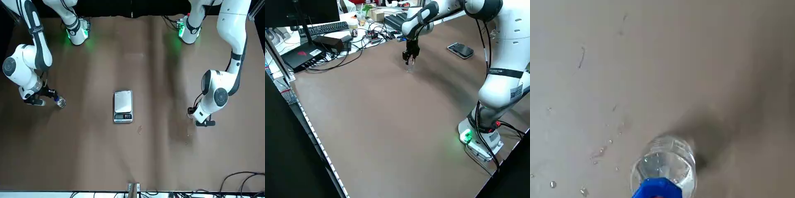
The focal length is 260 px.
measured depth of the dropper bottle at (662, 172): 19.4 centimeters
the point at (563, 119) range from camera: 27.5 centimeters
the point at (625, 22) depth from viewpoint: 26.3 centimeters
the point at (617, 179) camera depth: 27.7 centimeters
the point at (573, 30) depth estimate: 26.7 centimeters
